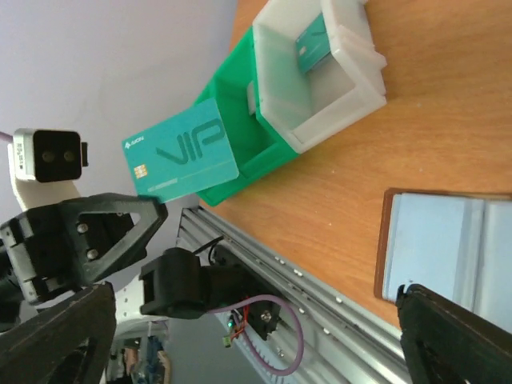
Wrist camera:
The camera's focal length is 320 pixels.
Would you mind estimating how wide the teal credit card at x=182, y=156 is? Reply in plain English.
For the teal credit card at x=182, y=156, the width is 5.2 cm.
